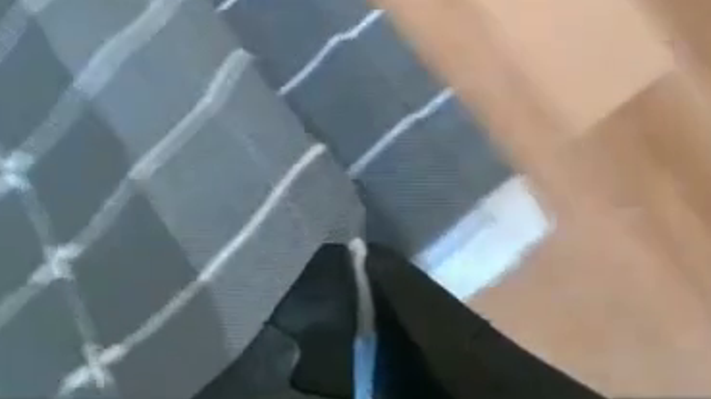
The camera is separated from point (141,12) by 172 millimeters.
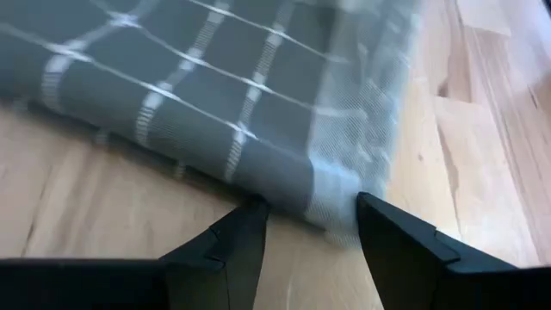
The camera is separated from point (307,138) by 117 millimeters.
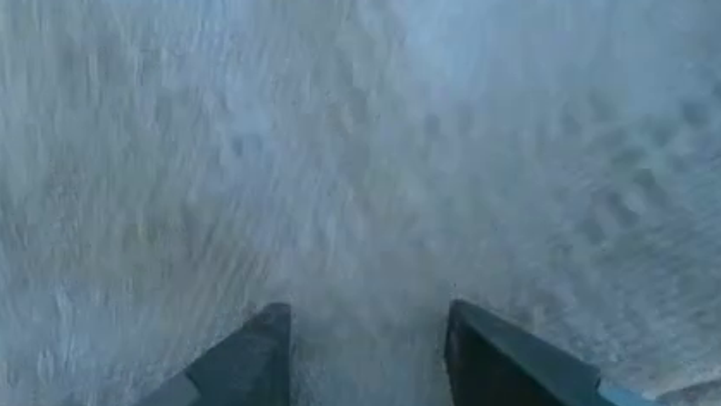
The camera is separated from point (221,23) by 134 millimeters.
